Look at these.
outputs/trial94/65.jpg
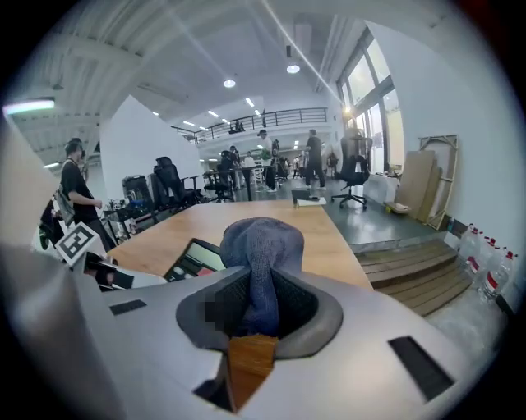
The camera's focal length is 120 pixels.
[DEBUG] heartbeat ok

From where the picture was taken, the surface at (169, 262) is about 0.32 metres away.
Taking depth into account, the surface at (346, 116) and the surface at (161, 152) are 6.66 metres apart.
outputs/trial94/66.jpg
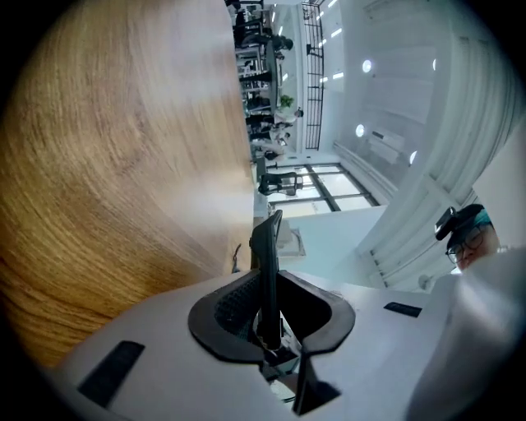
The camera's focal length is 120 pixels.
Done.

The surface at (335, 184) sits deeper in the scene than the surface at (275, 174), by 2.42 metres.
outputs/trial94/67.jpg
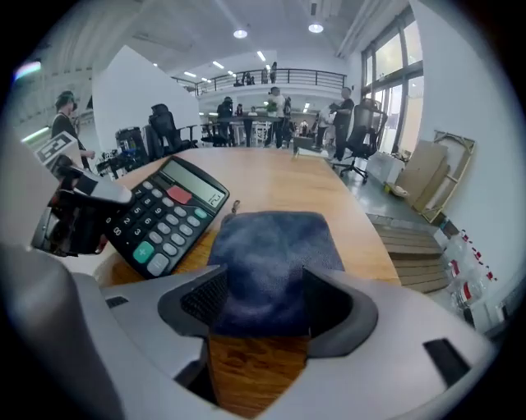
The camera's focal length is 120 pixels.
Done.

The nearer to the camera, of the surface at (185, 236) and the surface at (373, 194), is the surface at (185, 236).
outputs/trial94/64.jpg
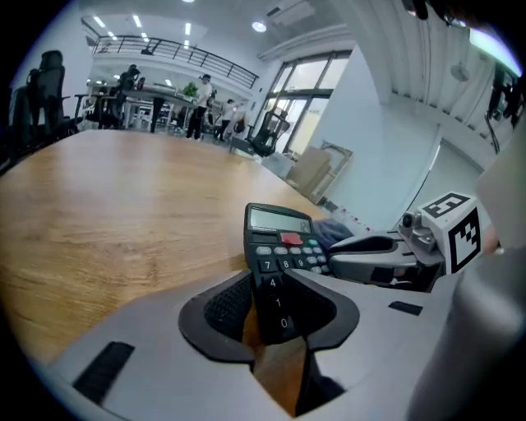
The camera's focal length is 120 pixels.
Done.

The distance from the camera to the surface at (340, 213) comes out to 1.93 metres.
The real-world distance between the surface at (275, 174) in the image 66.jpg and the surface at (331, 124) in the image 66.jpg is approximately 5.83 metres.
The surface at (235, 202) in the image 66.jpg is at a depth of 0.33 metres.
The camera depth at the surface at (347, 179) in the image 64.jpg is 2.03 metres.
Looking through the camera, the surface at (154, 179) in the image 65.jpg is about 2.68 metres away.
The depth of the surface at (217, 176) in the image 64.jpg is 0.32 metres.
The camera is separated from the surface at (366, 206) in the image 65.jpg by 1.67 metres.
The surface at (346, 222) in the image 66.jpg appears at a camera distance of 2.87 metres.
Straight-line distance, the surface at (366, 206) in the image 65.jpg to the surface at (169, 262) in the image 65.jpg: 2.37 metres.
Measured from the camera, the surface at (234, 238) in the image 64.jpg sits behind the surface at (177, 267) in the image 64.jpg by 0.07 metres.
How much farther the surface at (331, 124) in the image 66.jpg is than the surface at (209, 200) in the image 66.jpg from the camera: 5.09 metres.
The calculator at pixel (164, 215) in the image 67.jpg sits 0.13 metres from the camera.
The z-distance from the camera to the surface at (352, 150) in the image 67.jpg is 1.51 metres.
